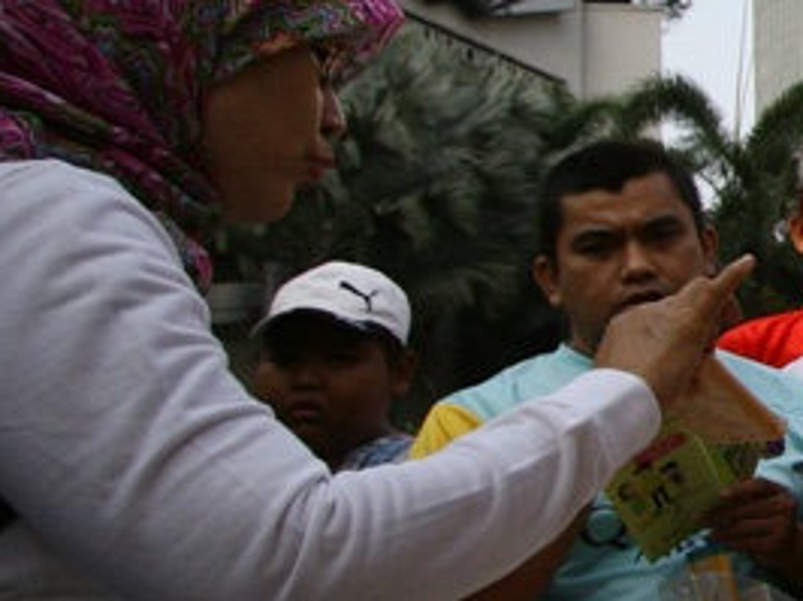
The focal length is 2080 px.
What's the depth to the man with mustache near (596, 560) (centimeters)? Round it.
Approximately 235 centimeters
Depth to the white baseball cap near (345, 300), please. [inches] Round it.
Approximately 125 inches
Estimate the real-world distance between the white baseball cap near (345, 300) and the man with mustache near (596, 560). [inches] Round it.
Approximately 39 inches
